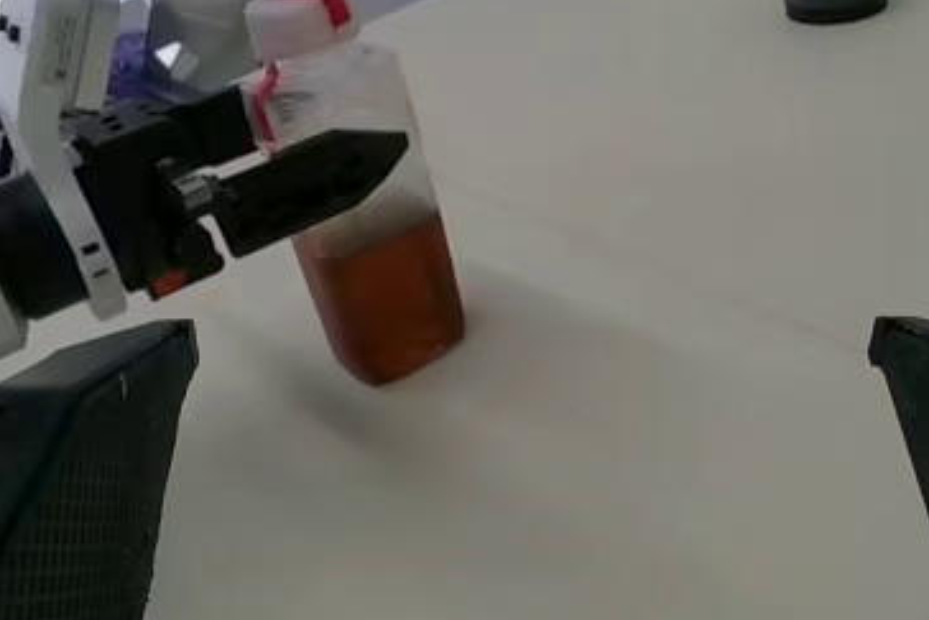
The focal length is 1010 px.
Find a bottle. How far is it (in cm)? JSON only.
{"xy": [376, 264], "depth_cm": 40.7}
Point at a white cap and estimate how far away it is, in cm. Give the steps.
Position in the image: (297, 21)
Opposite edges: (251, 31), (351, 6)
Size in pixels = √((351 - 251)² + (31 - 6)²) = 103 px
Real size ≈ 3.8 cm
Distance from the camera = focal length × real size / size in pixels = 1010 × 3.8 / 103 = 37.3 cm
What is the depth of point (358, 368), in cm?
42.6
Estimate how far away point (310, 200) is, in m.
0.360
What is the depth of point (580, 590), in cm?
30.9
